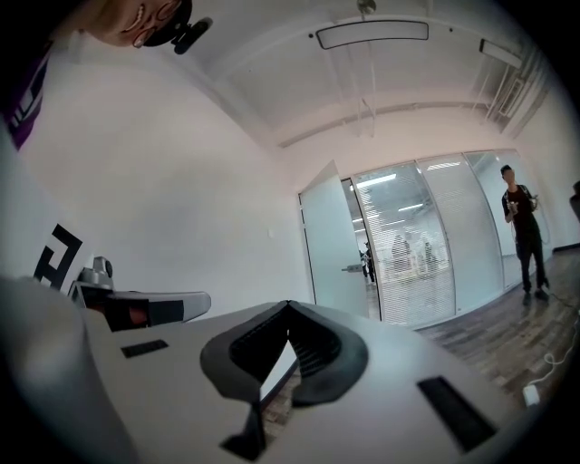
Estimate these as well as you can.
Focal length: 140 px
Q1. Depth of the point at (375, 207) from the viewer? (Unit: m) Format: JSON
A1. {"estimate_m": 1.68}

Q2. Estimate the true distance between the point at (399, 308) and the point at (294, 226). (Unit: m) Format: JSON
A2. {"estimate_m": 1.79}

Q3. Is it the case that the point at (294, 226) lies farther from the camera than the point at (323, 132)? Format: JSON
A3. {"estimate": false}

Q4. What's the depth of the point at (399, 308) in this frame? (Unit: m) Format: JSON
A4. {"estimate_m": 1.33}

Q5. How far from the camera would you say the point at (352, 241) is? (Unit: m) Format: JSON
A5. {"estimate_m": 1.29}

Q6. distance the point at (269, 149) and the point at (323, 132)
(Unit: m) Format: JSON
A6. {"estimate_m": 1.30}

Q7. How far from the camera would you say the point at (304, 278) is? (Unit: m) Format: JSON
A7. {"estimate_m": 1.79}

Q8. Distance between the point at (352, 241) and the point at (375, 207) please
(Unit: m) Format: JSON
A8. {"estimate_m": 0.79}

